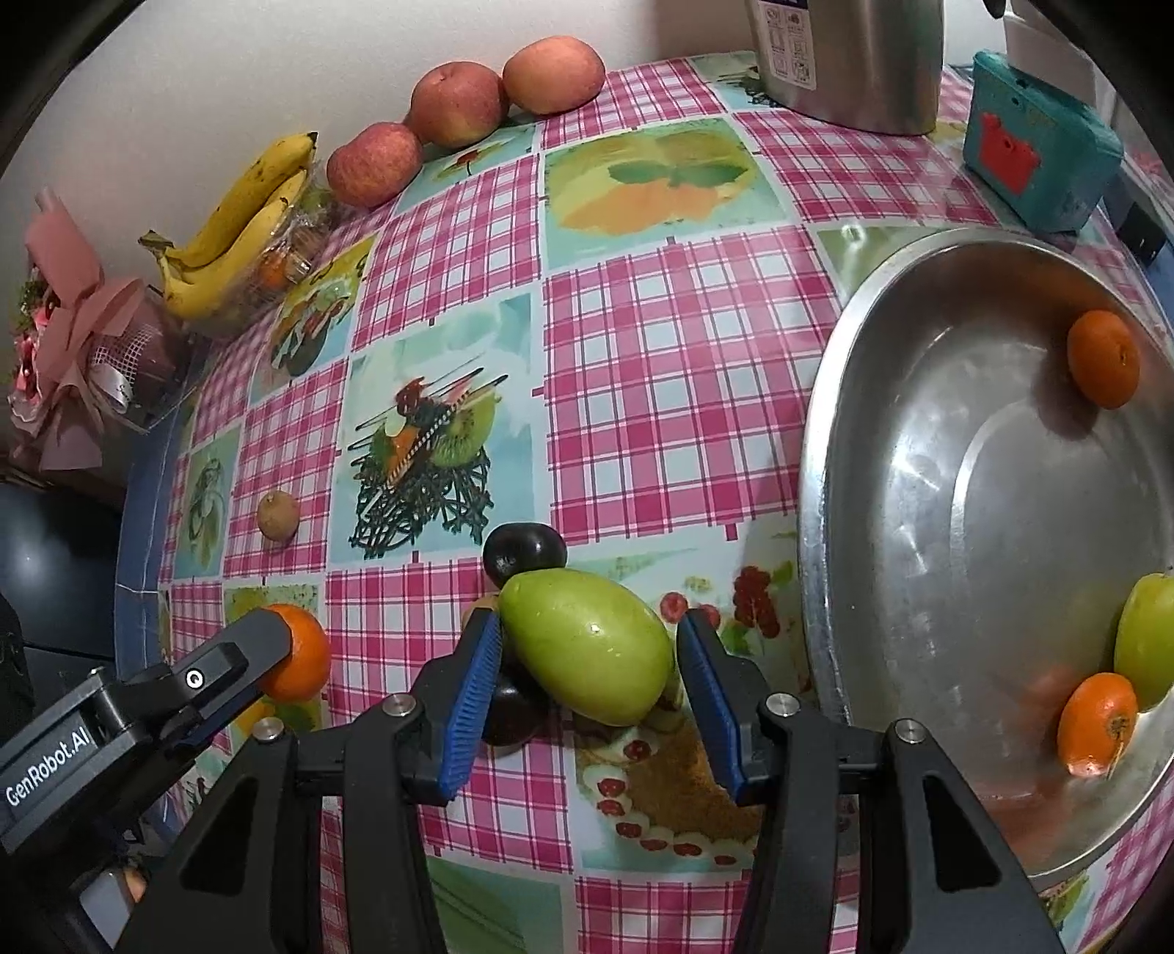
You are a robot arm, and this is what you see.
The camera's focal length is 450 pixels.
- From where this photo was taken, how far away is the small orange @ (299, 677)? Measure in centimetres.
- ~11.9 cm
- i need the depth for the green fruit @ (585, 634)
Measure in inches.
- ~4.2 in
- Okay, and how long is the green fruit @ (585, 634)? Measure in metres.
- ~0.050 m
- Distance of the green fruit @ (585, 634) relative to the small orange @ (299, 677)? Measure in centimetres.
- ~9.8 cm
